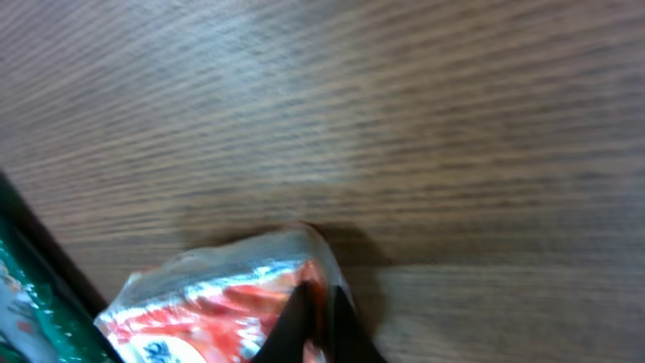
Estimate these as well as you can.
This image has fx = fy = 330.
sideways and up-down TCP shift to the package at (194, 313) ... left 39 millimetres / down 8 millimetres
